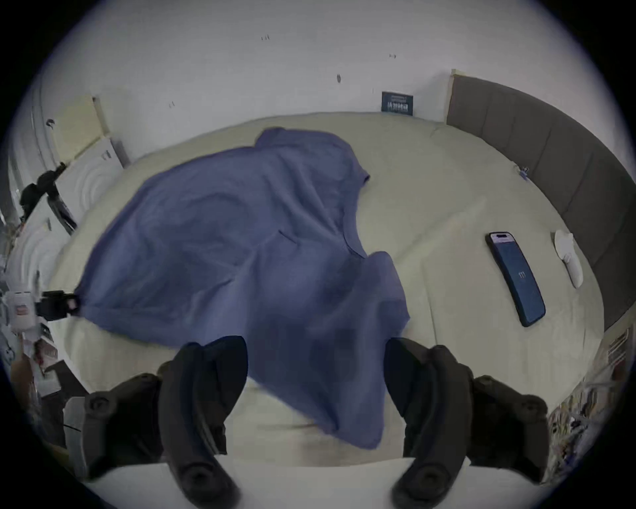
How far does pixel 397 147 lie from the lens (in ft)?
1.30

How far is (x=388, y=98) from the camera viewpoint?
72.2 centimetres

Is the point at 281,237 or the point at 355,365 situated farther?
the point at 281,237

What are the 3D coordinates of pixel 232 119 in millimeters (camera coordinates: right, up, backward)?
(-479, 760, -809)

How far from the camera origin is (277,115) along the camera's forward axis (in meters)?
0.81

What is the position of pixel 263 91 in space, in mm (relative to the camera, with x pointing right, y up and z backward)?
(-281, 844, -709)

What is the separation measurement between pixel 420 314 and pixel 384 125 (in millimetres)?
659

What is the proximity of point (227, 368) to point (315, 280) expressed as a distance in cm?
13.0

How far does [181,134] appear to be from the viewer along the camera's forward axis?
0.82 meters

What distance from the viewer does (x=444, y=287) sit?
0.587ft

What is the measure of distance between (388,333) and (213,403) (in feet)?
0.48

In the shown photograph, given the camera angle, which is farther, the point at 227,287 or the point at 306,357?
the point at 227,287

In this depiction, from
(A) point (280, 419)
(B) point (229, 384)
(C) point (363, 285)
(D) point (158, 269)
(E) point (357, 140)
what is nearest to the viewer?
(B) point (229, 384)

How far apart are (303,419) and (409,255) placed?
7.91 inches

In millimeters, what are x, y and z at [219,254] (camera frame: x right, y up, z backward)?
(-126, 1, -218)

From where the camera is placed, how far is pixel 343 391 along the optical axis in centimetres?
12.3

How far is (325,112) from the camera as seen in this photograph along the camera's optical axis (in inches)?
29.16

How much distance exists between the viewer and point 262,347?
15.8 cm

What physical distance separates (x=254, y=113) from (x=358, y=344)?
1.13 m

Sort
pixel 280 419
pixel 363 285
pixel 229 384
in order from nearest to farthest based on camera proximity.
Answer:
pixel 229 384 → pixel 280 419 → pixel 363 285

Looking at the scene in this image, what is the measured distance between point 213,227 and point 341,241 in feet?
0.60

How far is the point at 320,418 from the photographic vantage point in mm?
116

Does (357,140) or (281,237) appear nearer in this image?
(281,237)
